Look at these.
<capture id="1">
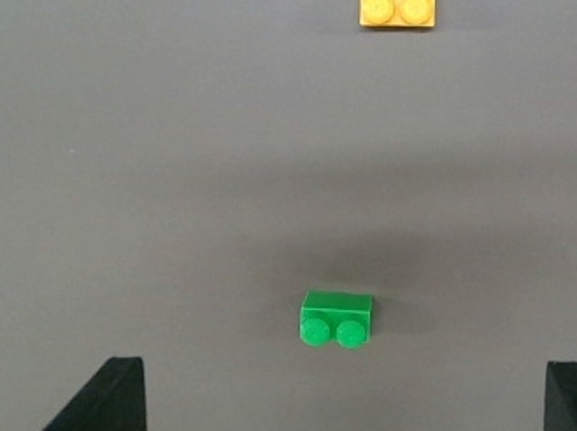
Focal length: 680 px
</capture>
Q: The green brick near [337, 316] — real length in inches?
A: 2.5 in
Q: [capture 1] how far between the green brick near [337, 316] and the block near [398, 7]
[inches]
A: 11.0 in
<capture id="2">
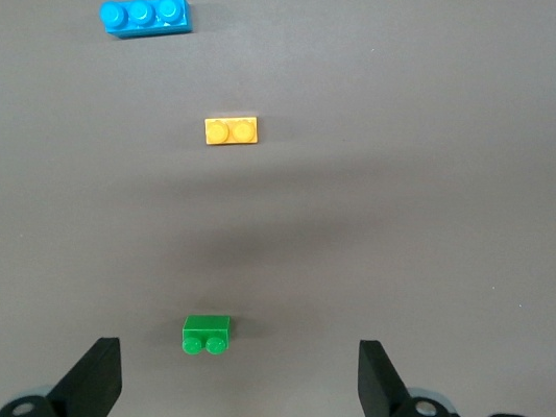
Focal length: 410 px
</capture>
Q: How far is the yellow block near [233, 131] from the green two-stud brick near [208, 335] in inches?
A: 11.0 in
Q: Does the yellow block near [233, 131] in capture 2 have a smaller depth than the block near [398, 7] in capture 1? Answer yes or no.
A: yes
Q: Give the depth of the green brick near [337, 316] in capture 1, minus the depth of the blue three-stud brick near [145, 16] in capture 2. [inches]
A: 6.4 in
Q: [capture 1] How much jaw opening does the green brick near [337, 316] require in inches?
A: 1.8 in
